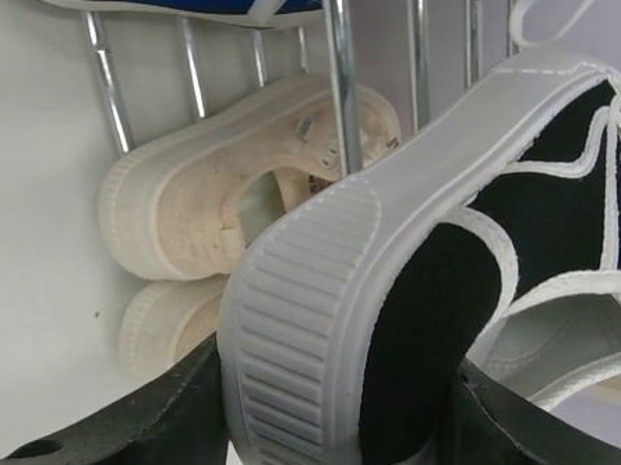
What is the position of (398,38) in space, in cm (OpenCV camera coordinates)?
(7.2, -15.7, 45.0)

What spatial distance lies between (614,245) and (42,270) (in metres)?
0.297

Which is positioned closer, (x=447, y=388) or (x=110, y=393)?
(x=447, y=388)

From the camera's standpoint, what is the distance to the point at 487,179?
140 mm

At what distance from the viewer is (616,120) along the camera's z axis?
197 millimetres

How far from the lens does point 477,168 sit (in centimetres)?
14.1

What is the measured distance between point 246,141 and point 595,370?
0.736ft

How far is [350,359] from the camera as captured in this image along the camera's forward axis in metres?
0.104

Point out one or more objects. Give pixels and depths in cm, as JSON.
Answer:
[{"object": "black-and-white canvas sneaker", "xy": [524, 192], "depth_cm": 14.3}]

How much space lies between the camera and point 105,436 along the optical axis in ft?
0.251

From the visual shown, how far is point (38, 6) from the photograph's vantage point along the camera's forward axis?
302mm

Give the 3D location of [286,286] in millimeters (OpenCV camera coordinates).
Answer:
(-5, 11, 114)

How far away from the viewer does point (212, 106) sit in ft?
1.266

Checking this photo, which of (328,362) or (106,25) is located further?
(106,25)

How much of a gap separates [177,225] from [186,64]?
0.138 metres

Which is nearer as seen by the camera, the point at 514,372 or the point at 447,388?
the point at 447,388

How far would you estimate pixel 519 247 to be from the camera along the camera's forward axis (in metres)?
0.132

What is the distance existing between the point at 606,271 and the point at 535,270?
31 mm
